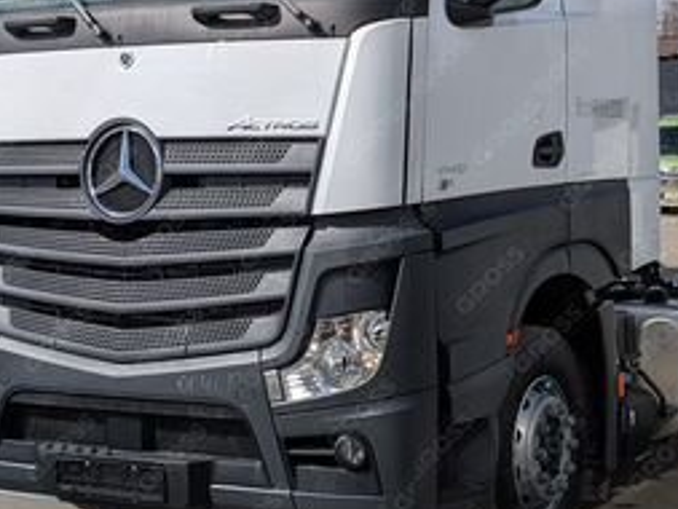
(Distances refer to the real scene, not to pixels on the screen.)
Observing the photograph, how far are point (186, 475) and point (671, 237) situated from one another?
19.9 meters

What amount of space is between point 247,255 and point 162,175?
0.43 metres

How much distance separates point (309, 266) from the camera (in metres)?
5.28

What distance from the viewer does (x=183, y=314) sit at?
547 centimetres

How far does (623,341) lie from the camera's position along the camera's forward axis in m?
7.07

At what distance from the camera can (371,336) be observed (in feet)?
17.4

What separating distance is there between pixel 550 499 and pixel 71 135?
2.37 meters

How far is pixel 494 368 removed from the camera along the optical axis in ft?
18.7

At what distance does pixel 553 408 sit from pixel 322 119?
5.52 feet

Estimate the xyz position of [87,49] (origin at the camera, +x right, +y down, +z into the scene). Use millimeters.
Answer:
(-928, -758, 5693)

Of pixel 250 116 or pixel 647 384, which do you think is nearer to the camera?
pixel 250 116

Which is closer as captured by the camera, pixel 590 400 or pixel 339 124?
pixel 339 124

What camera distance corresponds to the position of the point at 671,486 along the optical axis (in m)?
7.92

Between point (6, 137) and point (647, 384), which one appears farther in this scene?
point (647, 384)

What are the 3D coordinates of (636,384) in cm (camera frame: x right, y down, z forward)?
(137, 60, 712)

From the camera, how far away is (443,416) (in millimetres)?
5438

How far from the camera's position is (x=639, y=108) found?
725cm

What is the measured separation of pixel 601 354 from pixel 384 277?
1.67 metres

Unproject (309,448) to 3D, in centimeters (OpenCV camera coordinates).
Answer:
(-10, 66, 536)

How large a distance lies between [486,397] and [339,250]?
0.84 m

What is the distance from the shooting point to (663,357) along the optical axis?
7342mm
